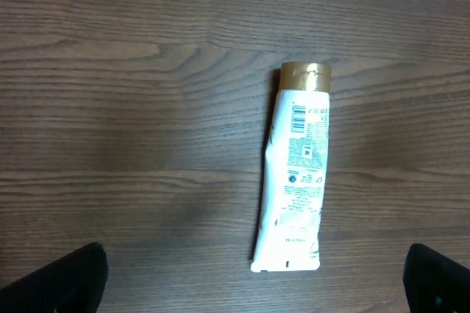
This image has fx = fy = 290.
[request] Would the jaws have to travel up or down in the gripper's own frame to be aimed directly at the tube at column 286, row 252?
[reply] down
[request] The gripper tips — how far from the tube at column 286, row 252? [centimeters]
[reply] 20.4
